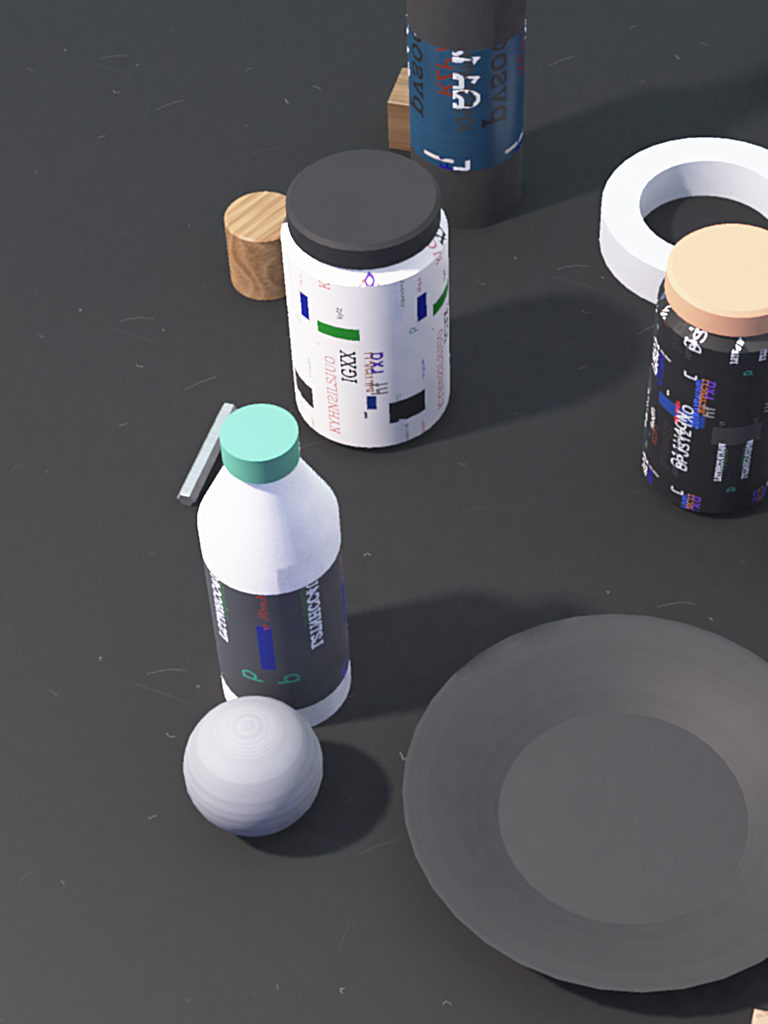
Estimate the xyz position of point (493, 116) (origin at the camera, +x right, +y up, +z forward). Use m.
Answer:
(0.056, 0.202, 1.020)

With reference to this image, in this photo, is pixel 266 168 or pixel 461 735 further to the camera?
pixel 266 168

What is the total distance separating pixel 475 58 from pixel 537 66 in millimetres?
185

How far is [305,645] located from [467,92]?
33.3cm

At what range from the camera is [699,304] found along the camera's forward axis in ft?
2.760

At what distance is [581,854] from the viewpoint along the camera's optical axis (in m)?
0.810

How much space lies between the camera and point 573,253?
41.62 inches

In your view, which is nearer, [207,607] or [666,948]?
[666,948]

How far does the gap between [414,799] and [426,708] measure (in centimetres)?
6.5

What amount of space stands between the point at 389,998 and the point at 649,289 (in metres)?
0.416

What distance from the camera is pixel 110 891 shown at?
810 mm

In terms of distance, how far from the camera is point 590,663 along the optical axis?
0.862 m

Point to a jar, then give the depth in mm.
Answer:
(711, 373), 860 mm

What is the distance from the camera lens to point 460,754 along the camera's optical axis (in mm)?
833

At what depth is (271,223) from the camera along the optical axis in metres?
1.017

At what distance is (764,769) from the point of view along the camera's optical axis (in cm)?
82.8

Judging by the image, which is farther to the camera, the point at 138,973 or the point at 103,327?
the point at 103,327

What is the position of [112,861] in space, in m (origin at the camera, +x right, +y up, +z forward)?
(-0.111, -0.143, 0.819)
